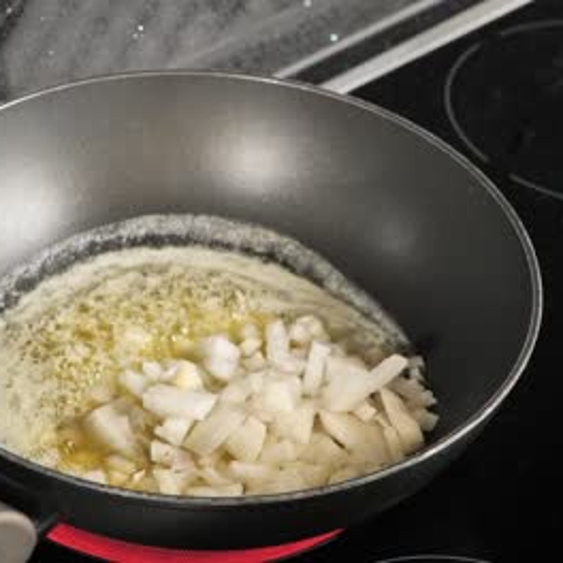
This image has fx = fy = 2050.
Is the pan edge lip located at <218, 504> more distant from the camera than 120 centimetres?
No

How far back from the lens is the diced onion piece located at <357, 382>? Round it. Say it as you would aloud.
Eighty-seven centimetres

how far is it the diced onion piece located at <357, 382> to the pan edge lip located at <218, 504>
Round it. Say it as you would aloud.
Fourteen centimetres

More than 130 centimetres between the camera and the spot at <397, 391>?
No

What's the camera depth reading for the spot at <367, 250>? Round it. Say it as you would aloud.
Ninety-four centimetres

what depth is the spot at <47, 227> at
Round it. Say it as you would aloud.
Ninety-three centimetres

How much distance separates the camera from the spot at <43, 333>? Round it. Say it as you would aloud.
Ninety centimetres

